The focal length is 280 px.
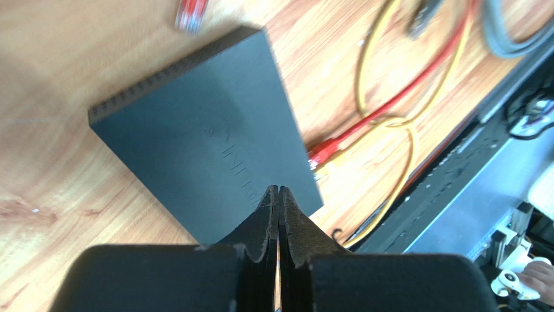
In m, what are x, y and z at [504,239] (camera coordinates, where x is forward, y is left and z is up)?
(0.736, -0.604, -0.222)

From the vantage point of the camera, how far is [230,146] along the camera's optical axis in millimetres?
175

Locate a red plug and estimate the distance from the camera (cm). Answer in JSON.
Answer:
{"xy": [323, 151], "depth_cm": 24.5}

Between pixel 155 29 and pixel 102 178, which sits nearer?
pixel 155 29

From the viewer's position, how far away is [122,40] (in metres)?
0.144

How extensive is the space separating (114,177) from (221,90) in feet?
0.279

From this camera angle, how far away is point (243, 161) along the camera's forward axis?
7.29 inches

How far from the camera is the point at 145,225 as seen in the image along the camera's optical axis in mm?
198

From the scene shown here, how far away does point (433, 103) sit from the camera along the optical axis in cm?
31.3

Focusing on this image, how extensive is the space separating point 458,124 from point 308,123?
25.7 cm

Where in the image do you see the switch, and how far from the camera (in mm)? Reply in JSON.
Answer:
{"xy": [200, 124], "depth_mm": 158}

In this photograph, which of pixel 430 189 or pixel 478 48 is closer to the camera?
pixel 478 48

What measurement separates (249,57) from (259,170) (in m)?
0.076

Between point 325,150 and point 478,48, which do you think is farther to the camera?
point 478,48

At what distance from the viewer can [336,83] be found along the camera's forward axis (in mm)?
230

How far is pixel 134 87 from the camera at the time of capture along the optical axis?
152 mm

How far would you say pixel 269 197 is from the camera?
0.126 m

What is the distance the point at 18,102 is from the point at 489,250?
1.009 m

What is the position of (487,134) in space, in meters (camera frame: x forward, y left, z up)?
(0.427, -0.323, 0.033)
